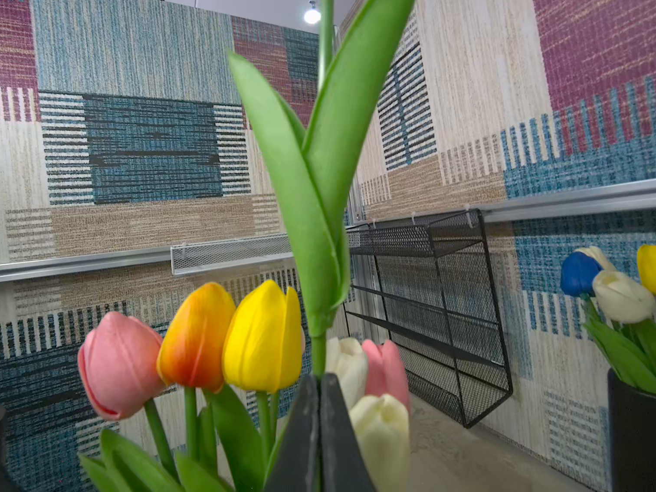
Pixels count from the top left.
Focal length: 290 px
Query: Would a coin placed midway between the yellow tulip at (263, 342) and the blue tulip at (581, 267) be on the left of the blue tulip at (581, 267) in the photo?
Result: Yes
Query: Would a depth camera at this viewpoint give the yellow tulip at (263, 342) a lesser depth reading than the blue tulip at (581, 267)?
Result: Yes
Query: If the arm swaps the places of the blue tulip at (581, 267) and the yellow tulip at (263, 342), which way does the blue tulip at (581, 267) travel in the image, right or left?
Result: Left
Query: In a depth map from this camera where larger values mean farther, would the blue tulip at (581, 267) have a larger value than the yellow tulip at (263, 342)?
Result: Yes
